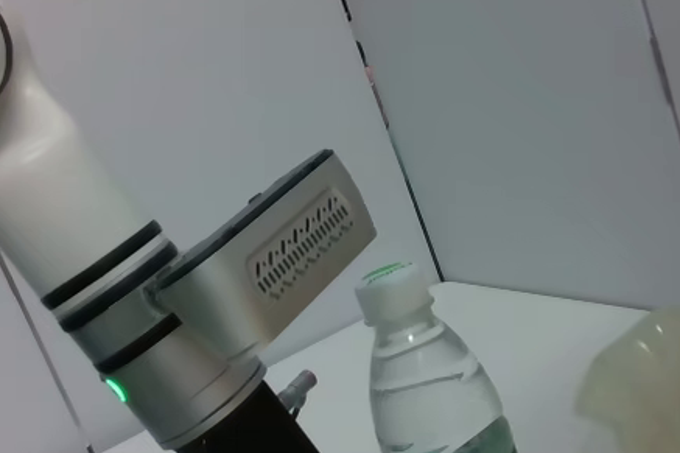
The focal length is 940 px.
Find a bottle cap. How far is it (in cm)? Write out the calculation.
Location: (392, 291)
Endpoints: (360, 304), (424, 279)
Apparent span = √((424 - 360)² + (304 - 279)²) = 69 px
Physical span ≈ 3.1 cm
Distance from the camera = focal length · physical span / apparent span = 940 · 3.1 / 69 = 42.2 cm
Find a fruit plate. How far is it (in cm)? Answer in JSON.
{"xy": [646, 388], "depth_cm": 55.0}
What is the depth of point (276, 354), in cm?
97.1
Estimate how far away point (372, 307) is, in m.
0.419
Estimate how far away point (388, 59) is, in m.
0.942
